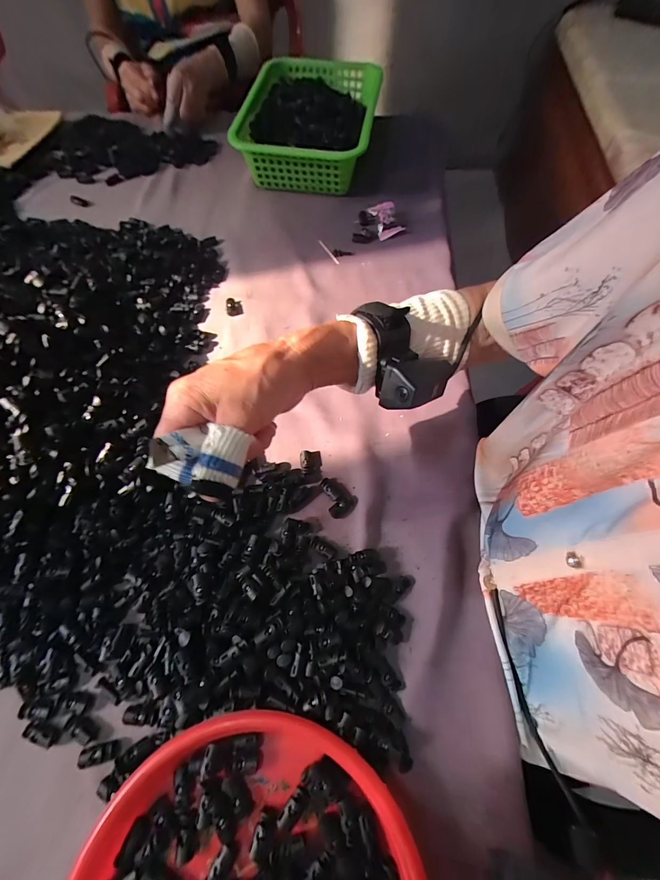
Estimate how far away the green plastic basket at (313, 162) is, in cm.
60.4
